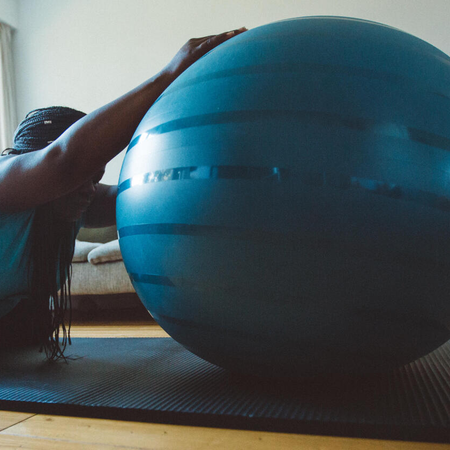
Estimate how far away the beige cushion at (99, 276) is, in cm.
268.9
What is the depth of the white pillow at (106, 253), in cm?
267.4
